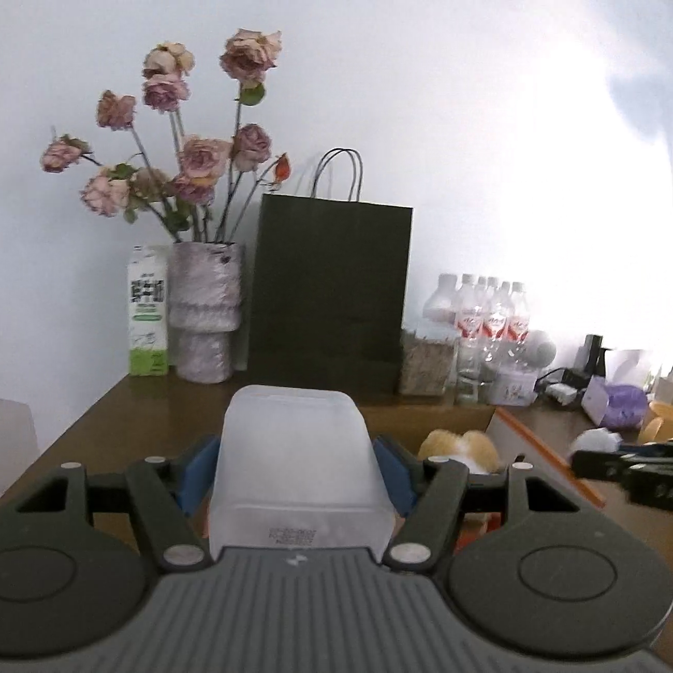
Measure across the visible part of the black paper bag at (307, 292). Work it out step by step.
Actual size ~ 25.1 cm
Opposite edges: (252, 288), (403, 300)
Apparent size = sqrt((403 - 252)**2 + (300 - 288)**2) = 151 px
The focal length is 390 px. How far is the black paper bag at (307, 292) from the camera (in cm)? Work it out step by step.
Distance from the camera = focal length * actual size / apparent size = 390 * 25.1 / 151 = 64.8 cm
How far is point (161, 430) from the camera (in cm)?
48.9
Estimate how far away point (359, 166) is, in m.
0.68
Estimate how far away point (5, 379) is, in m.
0.78
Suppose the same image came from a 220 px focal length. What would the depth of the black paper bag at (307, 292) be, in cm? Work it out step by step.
Distance from the camera = focal length * actual size / apparent size = 220 * 25.1 / 151 = 36.6 cm
